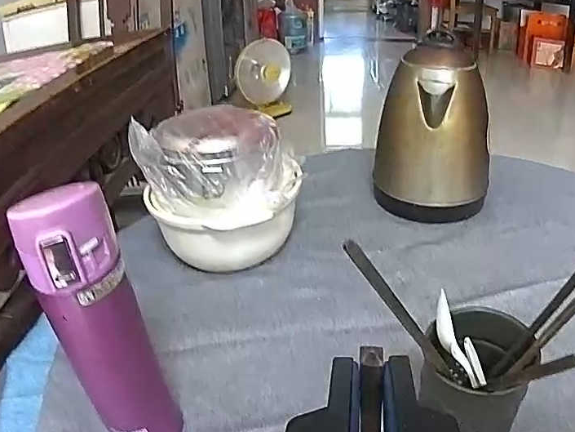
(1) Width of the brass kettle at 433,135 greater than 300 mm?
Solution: No.
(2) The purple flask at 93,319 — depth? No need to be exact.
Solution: The camera is 27 cm from the purple flask at 93,319.
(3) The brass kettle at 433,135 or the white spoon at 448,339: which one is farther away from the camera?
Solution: I think the brass kettle.
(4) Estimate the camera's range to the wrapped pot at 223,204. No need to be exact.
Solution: Approximately 49 cm.
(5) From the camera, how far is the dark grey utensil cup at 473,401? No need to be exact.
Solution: That's 30 cm.
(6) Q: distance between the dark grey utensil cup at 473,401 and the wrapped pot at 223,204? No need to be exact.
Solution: Roughly 31 cm in a straight line.
